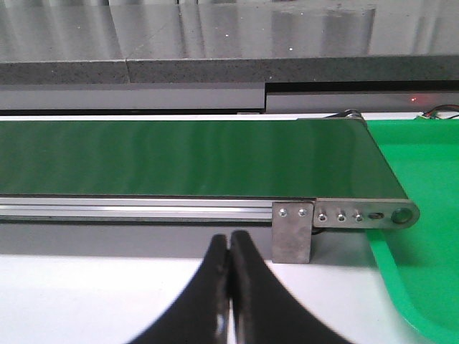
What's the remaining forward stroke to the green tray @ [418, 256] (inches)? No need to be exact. Still 7 in.
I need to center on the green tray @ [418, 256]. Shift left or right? Right.
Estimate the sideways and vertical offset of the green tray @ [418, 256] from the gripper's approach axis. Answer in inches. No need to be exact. Shift 7 in right and 5 in down.
